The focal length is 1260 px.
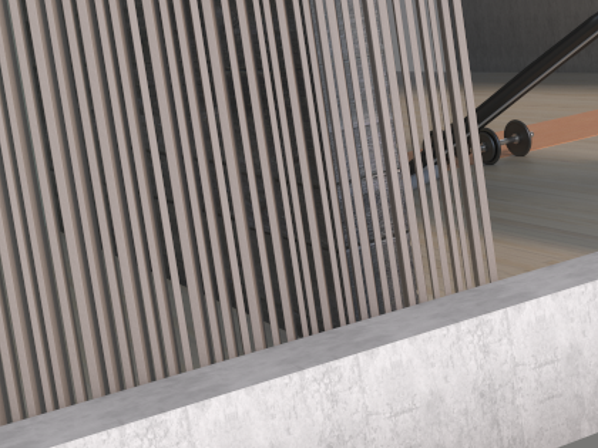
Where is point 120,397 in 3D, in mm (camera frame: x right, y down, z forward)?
(-315, 305, 2318)

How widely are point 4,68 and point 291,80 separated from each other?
0.55 meters

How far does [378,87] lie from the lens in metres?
2.55

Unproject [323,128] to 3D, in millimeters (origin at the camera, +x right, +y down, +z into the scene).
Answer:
(49, -188, 2496)

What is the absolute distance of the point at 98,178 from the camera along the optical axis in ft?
7.59

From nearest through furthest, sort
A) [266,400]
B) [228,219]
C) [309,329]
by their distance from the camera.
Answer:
[266,400]
[228,219]
[309,329]

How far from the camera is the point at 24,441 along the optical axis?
7.12ft

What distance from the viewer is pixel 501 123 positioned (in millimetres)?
6988

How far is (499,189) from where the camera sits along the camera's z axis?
5.07m

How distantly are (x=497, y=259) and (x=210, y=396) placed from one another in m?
1.88

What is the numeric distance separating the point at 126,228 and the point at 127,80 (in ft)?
0.90

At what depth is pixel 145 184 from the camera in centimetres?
236

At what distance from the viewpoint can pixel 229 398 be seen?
225 centimetres

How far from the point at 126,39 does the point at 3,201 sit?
366mm

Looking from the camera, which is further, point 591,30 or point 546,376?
point 591,30

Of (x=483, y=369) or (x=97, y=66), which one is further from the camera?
(x=483, y=369)

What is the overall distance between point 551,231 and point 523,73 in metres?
0.80

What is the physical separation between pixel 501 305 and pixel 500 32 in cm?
754

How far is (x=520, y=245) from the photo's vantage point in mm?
4085

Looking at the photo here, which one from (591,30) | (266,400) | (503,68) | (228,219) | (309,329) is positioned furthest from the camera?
(503,68)

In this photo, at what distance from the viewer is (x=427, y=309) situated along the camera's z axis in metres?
2.56

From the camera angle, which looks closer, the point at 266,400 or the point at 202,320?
the point at 266,400

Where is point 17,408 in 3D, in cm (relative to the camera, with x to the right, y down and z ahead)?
(-49, 32, 230)
